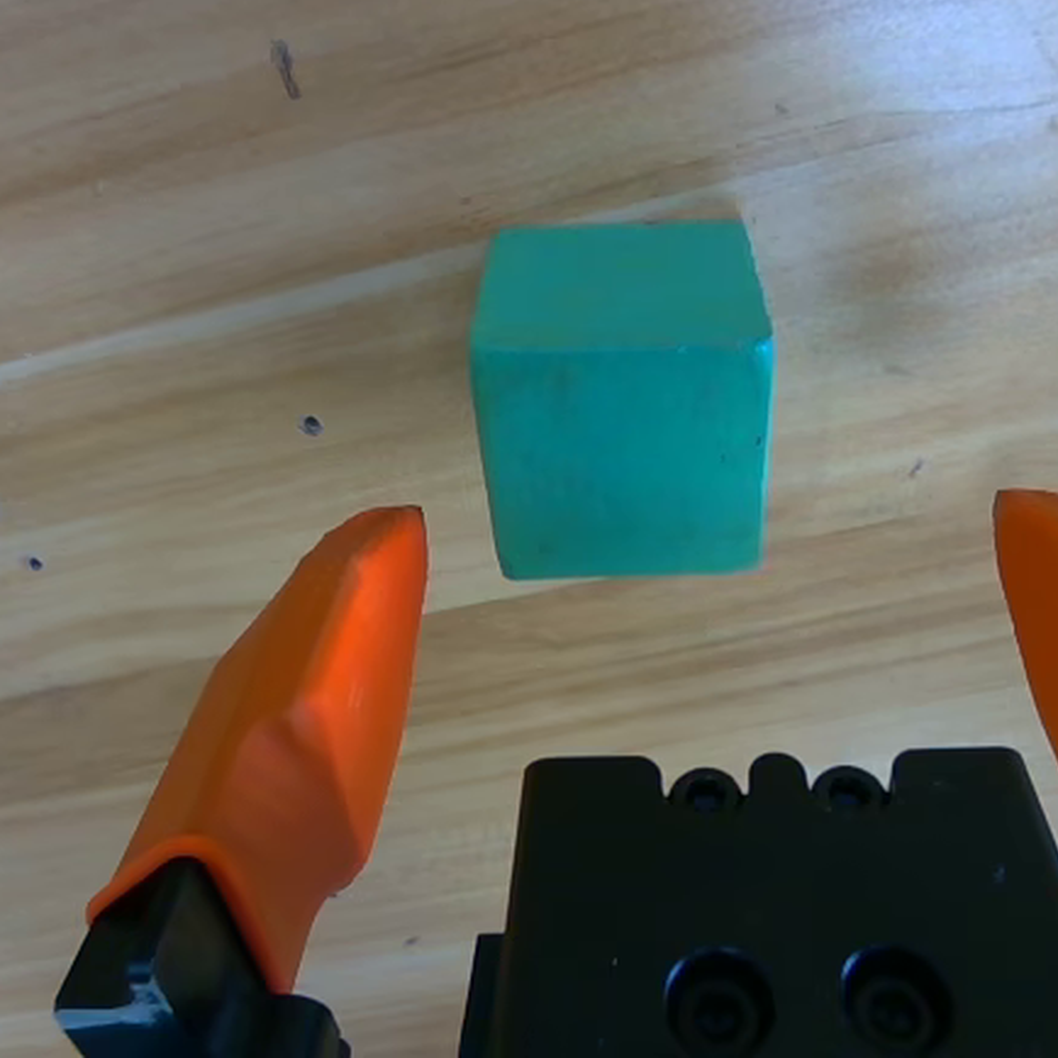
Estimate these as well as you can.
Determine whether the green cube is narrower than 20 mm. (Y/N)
N
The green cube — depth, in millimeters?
roughly 127 mm
